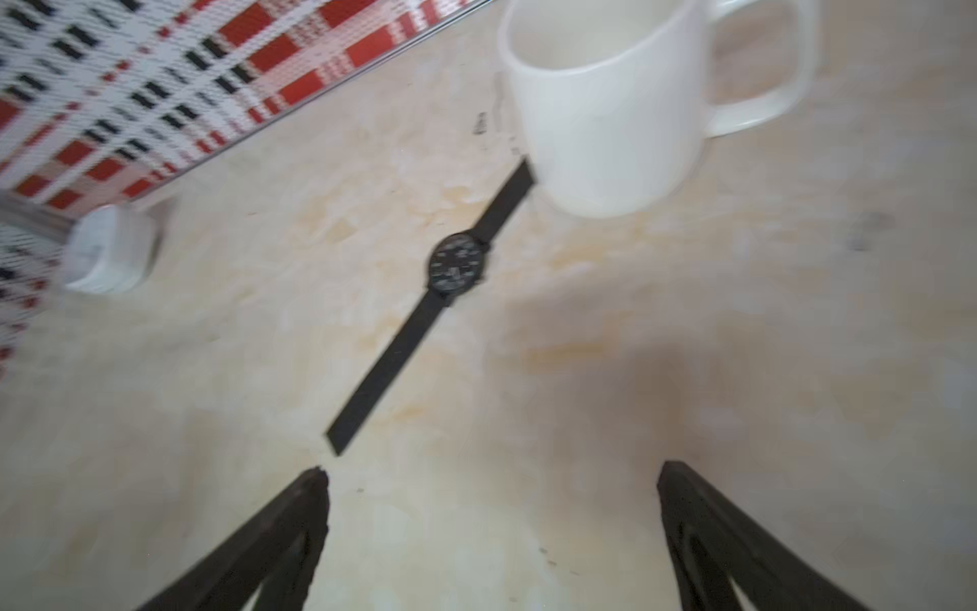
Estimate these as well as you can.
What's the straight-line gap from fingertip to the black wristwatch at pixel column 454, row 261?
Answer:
14.8 cm
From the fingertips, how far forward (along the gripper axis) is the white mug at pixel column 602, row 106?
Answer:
8.7 cm
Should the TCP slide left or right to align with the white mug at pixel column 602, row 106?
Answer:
right
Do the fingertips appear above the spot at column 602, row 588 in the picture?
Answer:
yes
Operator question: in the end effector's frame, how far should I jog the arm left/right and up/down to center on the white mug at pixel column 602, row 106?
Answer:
right 4.4 cm and up 9.0 cm
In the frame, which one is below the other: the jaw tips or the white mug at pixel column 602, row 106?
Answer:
the jaw tips
